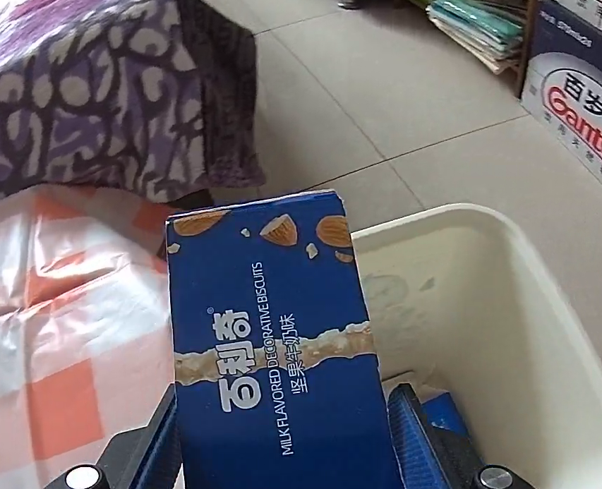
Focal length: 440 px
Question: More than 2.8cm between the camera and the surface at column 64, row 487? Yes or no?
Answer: yes

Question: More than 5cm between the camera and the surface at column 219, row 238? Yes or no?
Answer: yes

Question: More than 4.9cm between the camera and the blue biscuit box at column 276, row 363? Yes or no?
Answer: yes

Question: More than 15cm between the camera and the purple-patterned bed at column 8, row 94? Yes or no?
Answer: yes

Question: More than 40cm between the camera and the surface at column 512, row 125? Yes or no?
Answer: yes

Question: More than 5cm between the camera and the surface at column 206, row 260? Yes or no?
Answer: yes

